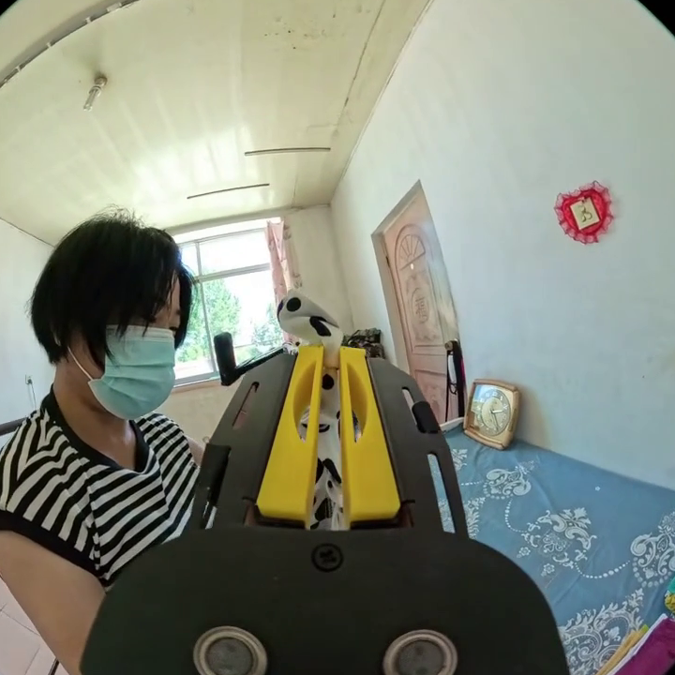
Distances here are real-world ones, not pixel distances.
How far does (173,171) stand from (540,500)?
3996 mm

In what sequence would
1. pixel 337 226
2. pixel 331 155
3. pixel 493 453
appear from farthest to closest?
pixel 337 226 > pixel 331 155 > pixel 493 453

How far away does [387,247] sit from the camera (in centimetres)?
289.8

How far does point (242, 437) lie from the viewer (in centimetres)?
7.2

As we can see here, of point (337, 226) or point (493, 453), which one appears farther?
point (337, 226)

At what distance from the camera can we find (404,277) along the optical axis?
8.768ft

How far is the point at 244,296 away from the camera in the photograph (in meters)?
3.942

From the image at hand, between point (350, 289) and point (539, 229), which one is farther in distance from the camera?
point (350, 289)

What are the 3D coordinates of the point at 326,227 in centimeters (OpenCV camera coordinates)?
(-16.4, -178.1, 405.1)

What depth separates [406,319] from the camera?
279.2 centimetres

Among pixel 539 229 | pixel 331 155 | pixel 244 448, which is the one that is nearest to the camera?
pixel 244 448

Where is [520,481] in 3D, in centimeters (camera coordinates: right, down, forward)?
(92.3, 69.4, 99.7)

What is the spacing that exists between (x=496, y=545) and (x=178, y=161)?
12.434ft

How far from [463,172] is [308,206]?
3.011 meters

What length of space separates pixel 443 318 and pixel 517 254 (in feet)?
3.035

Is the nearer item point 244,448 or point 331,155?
point 244,448

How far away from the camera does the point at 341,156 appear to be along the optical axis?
2.871 meters

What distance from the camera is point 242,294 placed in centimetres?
394.1

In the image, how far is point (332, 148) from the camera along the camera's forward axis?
2680 mm

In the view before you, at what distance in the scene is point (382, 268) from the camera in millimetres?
2966

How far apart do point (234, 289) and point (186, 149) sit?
7.378ft

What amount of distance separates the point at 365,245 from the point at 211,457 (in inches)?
133.71

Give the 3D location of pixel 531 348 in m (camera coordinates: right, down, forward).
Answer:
(1.109, 0.046, 1.271)
